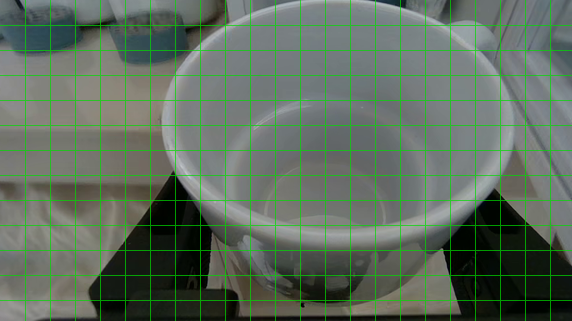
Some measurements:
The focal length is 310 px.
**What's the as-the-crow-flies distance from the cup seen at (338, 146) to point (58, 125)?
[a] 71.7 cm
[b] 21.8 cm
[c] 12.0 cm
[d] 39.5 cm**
d

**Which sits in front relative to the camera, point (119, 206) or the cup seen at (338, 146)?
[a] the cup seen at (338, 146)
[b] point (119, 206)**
a

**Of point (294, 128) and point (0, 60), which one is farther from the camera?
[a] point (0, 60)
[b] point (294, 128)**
a

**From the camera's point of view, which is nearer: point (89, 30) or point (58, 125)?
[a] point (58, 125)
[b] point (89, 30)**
a

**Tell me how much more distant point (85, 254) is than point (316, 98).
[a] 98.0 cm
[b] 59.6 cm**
b

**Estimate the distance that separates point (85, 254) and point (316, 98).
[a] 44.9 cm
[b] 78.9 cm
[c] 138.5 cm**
b

